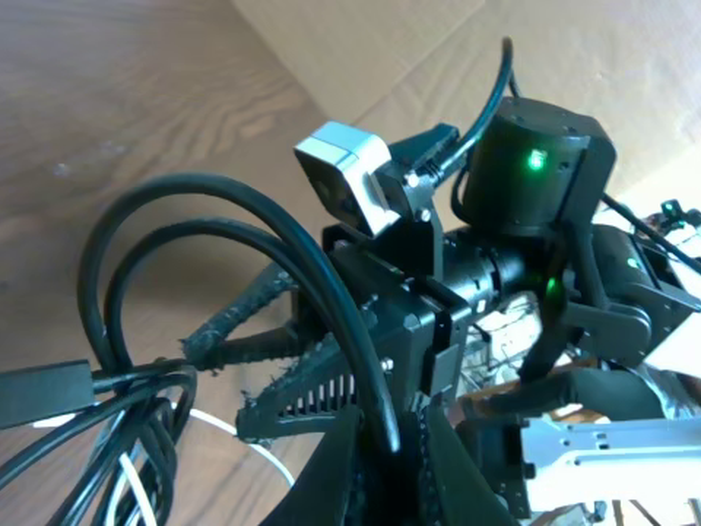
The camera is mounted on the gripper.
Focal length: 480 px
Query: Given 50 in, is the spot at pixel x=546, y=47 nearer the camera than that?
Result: yes
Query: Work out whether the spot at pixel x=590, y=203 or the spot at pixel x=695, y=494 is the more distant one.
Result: the spot at pixel x=695, y=494
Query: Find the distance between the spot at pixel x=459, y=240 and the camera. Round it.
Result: approx. 10 in
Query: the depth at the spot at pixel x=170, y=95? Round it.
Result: approx. 24 in
